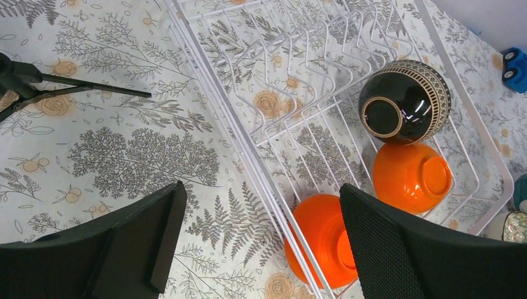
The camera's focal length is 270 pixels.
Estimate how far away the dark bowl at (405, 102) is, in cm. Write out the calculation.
Physical span ≈ 10.2 cm
Edge pixels: (380, 70), (428, 137)
Span in the image = sqrt((428 - 380)^2 + (137 - 70)^2) = 82 px
Depth = focal length * physical span / span in the image = 270 * 10.2 / 82 = 33.6 cm
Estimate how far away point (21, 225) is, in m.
0.250
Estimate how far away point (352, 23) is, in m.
0.447
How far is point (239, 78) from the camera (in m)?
0.356
